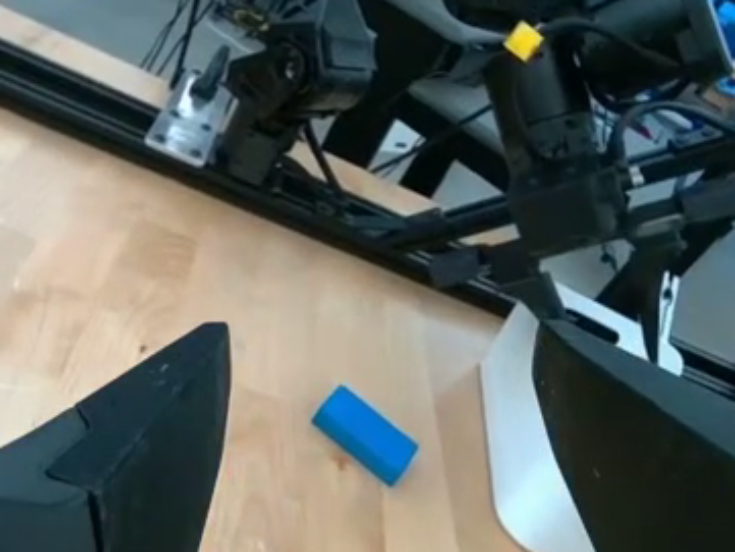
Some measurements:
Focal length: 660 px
### Along the viewing direction, how far away is the surface at x=304, y=72? Measure in cm. Just the number.
46.3

### Which would the camera see as farther away: the surface at x=532, y=21 or the surface at x=149, y=243?
surface at x=149, y=243

### From the surface at x=117, y=163, how far is the surface at x=149, y=243? Measure in cm. Just the number.
9.1

